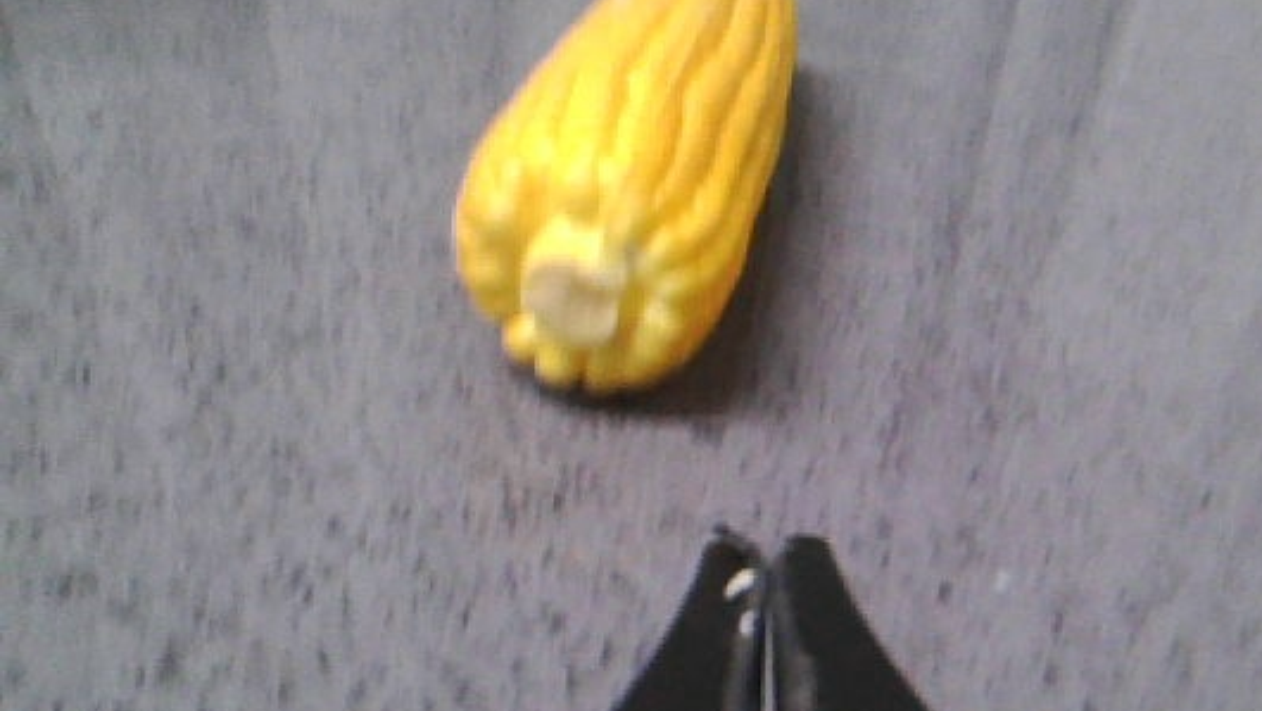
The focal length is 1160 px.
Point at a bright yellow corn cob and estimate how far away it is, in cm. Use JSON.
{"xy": [614, 184], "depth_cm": 18.6}
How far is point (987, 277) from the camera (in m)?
0.26
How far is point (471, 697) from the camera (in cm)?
15.8
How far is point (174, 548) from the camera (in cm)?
17.2
